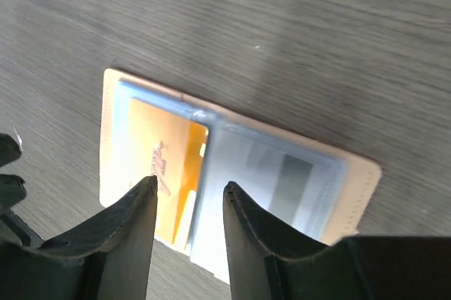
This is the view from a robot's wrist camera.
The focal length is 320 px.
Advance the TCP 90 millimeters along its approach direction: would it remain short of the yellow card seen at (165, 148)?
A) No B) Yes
A) No
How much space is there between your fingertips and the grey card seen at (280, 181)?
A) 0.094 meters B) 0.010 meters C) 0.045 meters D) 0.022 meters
C) 0.045 meters
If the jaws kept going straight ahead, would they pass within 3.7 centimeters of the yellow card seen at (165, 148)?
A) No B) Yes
B) Yes
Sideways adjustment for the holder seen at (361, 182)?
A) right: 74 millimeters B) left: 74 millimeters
A) right: 74 millimeters
